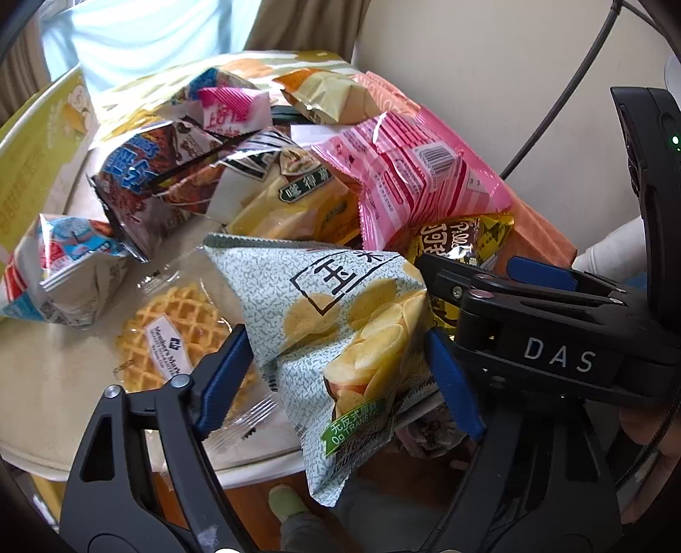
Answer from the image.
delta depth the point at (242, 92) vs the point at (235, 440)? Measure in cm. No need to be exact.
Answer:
6
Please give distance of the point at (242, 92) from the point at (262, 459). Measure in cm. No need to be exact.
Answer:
26
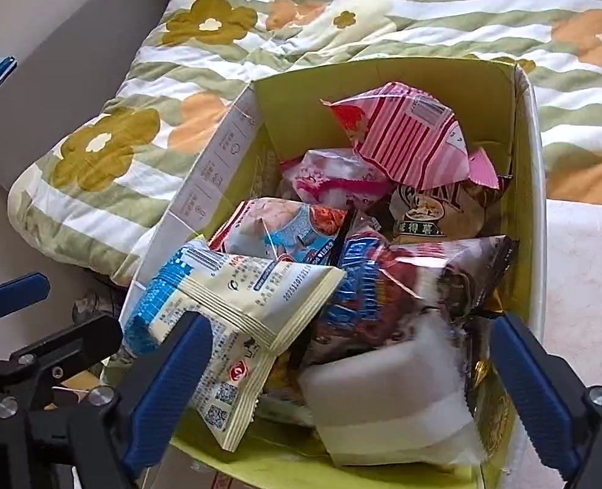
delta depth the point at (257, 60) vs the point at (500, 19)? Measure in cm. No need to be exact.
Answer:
23
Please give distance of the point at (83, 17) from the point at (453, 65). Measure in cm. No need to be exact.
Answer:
135
